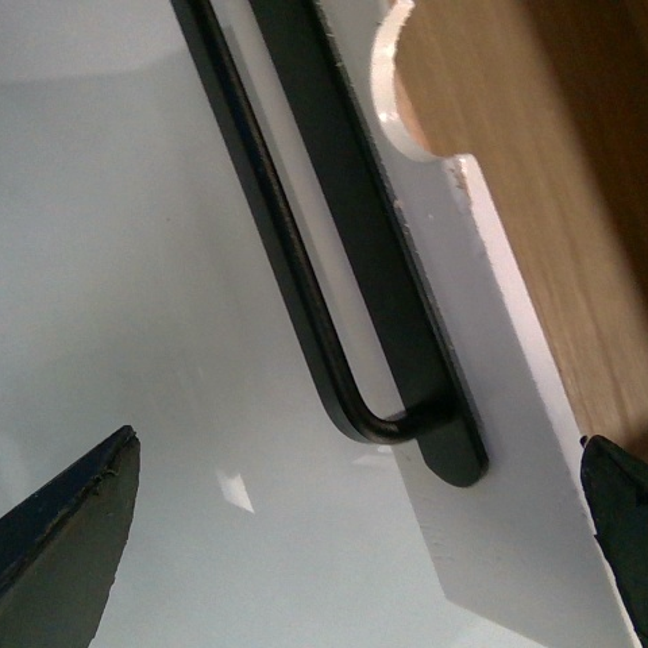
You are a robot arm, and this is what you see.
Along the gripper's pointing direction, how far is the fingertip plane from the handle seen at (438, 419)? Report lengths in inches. 2 inches
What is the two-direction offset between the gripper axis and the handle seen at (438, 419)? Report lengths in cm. 3 centimeters to the right, 3 centimeters down
